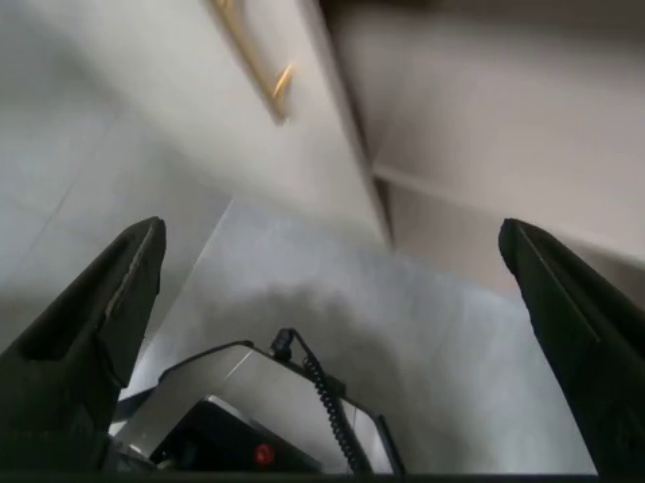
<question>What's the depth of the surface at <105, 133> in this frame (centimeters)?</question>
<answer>It's 61 centimetres away.</answer>
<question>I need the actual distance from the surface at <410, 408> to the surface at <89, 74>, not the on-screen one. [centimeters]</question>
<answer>Estimated: 74 centimetres.</answer>
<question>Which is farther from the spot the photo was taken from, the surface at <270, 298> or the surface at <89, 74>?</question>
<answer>The surface at <270, 298>, by depth.</answer>
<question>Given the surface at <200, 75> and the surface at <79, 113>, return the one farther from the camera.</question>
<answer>The surface at <79, 113> is more distant.</answer>
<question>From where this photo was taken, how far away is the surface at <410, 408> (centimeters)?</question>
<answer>80 centimetres.</answer>
